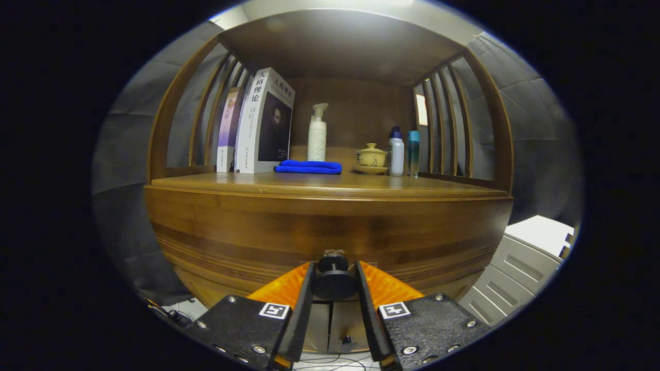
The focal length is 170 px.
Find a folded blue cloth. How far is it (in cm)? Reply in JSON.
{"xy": [308, 167], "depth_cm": 33.9}
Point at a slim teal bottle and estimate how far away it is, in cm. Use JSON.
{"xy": [413, 146], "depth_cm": 39.6}
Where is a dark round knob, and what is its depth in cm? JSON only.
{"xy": [333, 275], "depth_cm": 11.2}
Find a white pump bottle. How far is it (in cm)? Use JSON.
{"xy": [317, 133], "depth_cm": 36.8}
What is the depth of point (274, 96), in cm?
29.4
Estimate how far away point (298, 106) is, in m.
0.449
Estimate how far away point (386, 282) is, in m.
0.101
